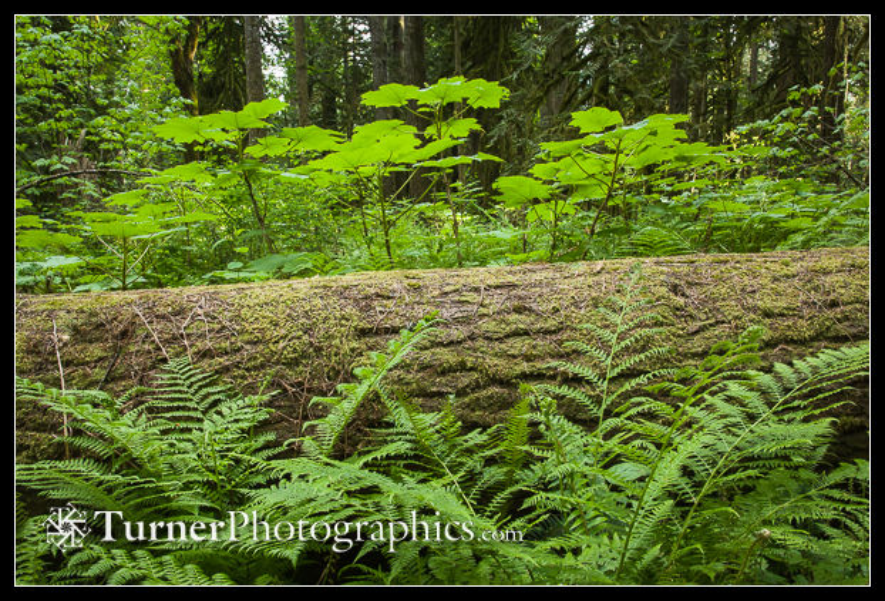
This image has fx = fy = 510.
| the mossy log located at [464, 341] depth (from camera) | 1.93 m |
